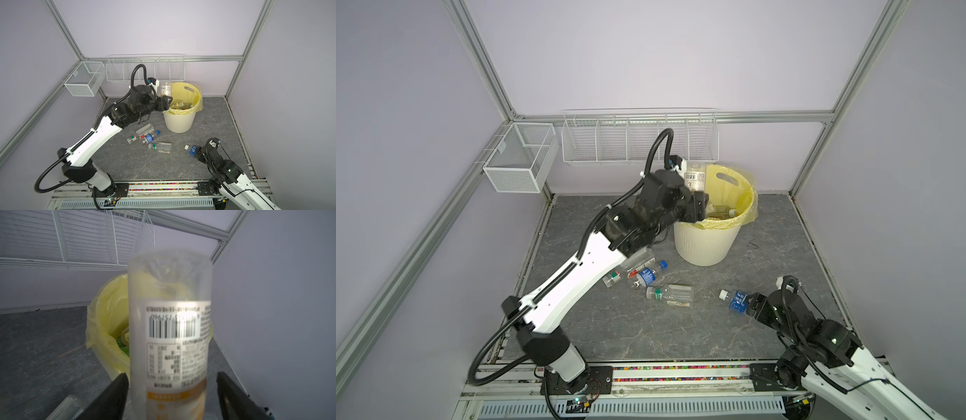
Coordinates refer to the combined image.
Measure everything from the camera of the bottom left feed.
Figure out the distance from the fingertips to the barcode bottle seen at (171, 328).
50 mm
